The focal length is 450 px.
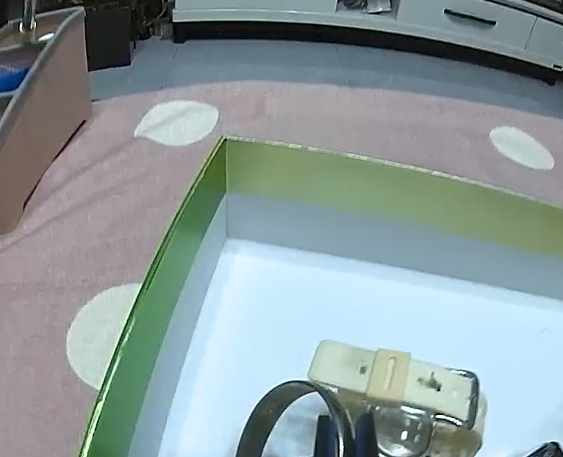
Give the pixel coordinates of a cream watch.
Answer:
(402,390)

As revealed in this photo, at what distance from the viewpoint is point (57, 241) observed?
271 millimetres

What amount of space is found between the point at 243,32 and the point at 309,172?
1626mm

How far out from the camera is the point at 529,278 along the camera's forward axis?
247mm

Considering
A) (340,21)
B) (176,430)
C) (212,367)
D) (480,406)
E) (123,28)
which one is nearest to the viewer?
(480,406)

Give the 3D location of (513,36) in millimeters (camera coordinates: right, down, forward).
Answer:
(936, -870, 1628)

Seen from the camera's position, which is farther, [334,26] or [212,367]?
[334,26]

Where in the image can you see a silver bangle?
(262, 426)

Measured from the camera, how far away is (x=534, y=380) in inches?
8.37

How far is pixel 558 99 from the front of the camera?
168.3cm

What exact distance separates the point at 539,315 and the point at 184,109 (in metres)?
0.33

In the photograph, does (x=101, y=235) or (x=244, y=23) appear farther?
(x=244, y=23)

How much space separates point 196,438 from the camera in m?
0.18

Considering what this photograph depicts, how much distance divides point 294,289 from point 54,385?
0.14m

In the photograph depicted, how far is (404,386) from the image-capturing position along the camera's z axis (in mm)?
148

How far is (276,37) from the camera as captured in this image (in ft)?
5.52

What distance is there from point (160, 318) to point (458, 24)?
1839 millimetres

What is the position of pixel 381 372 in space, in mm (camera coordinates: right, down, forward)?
(35, 51, 153)

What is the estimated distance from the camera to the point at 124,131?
361 mm
